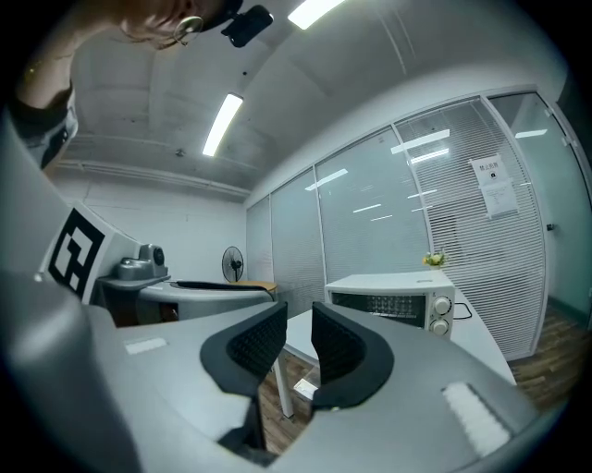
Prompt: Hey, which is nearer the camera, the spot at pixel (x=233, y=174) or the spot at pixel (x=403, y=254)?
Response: the spot at pixel (x=403, y=254)

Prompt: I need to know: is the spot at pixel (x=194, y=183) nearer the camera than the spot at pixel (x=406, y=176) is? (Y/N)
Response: N

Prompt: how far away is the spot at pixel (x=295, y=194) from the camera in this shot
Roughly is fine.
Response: 2.1m

